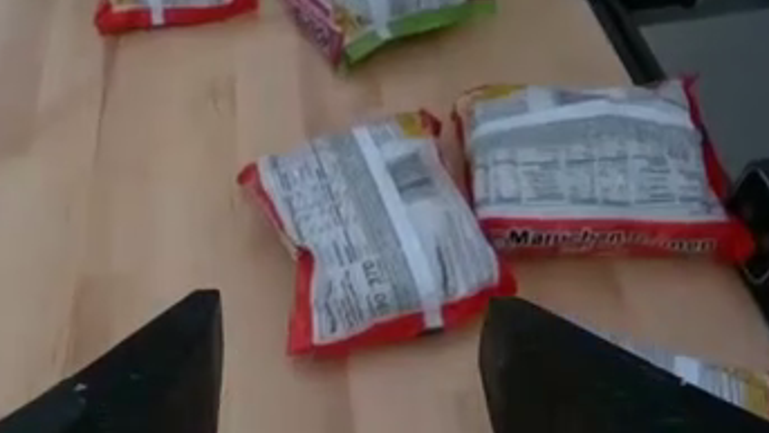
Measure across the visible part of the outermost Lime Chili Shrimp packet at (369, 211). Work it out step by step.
Physical size: about 11.3 cm
Edges: (347, 134), (407, 338)
Size in pixels = sqrt((407 - 347)^2 + (338 - 134)^2) = 213 px
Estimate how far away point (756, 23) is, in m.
1.559
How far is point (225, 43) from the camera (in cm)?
51.8
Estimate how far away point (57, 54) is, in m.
0.535
